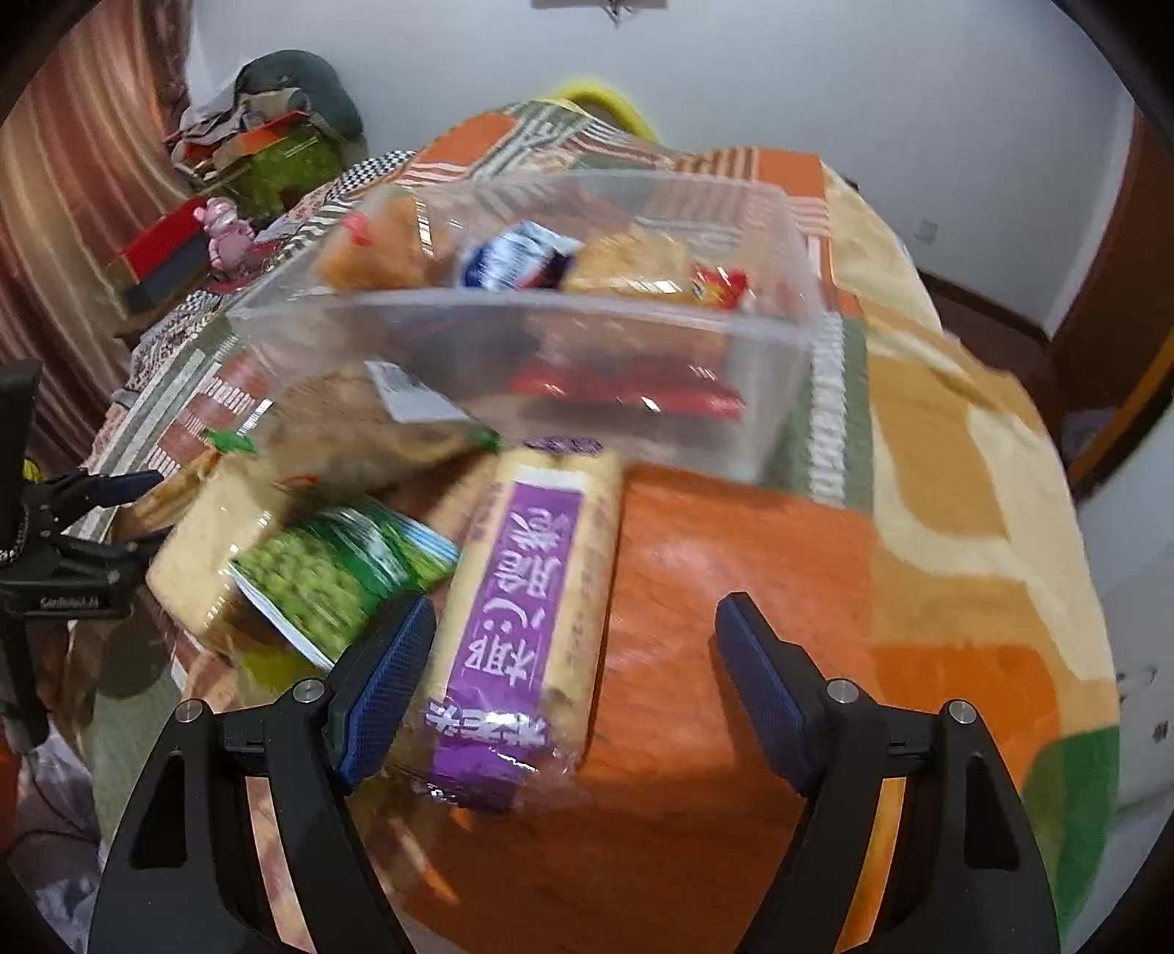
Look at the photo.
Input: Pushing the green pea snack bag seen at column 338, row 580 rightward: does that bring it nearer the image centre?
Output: yes
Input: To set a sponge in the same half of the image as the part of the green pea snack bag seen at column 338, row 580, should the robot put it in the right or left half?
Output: left
